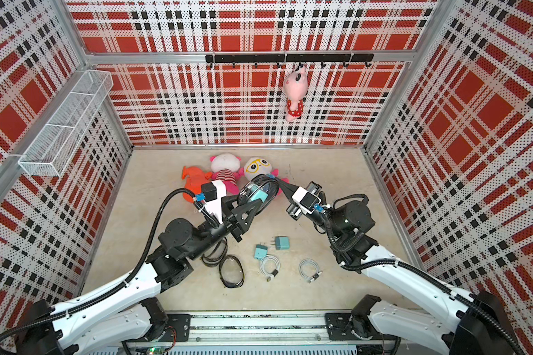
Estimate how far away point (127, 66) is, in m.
0.956
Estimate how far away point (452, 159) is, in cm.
79.2
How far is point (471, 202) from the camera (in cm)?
72.9
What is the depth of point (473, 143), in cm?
72.2
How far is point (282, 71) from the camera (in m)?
0.988
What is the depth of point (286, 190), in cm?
61.5
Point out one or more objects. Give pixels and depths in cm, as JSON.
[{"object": "black hook rail", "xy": [249, 58], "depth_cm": 90.3}, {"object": "pink hanging plush toy", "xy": [296, 81], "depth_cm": 91.4}, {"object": "white wire mesh basket", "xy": [76, 111], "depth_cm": 81.3}]
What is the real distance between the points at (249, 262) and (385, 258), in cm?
46.1
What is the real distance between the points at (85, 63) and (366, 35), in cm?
99.4
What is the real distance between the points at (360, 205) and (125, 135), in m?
1.070
